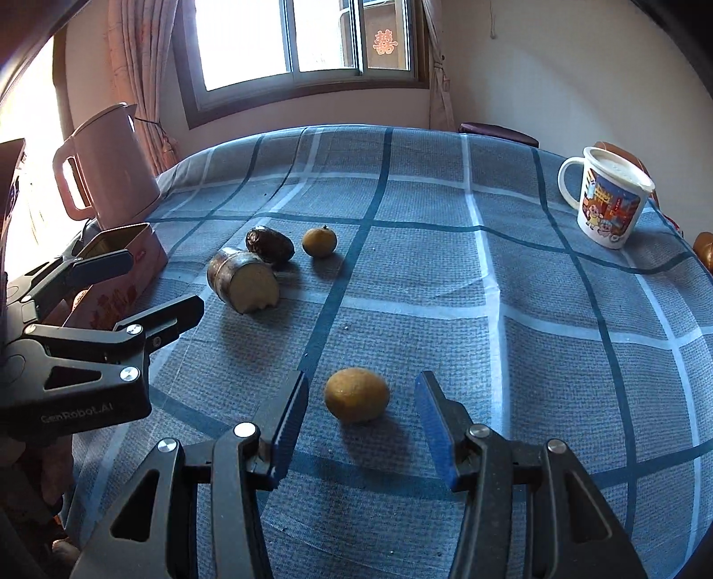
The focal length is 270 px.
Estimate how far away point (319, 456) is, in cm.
11.2
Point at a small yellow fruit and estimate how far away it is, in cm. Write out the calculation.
Position in the image: (357, 394)
Endpoints: (324, 398), (389, 390)
Size in the image = √((389 - 324)² + (398 - 390)²) = 65 px
Physical size ≈ 2.9 cm
Depth = focal length · physical size / size in the image = 270 · 2.9 / 65 = 12.0 cm
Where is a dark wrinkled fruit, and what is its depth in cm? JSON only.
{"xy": [268, 244], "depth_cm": 18.6}
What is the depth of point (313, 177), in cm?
32.6
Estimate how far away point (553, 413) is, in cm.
11.2
